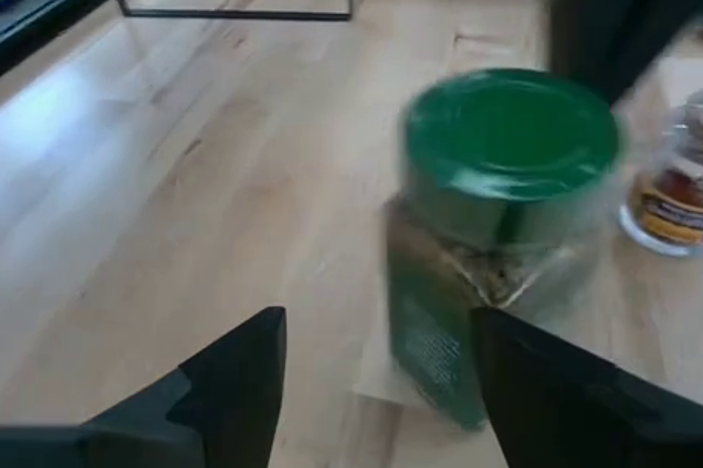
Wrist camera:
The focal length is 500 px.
What left-right and up-down translation of the end effector aligns it with the green-lidded jar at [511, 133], leaving depth alone?
A: left 0.9 in, down 1.7 in
B: right 0.9 in, up 1.7 in
C: left 0.9 in, up 1.7 in
D: right 0.9 in, down 1.7 in
B: right 0.9 in, up 1.7 in
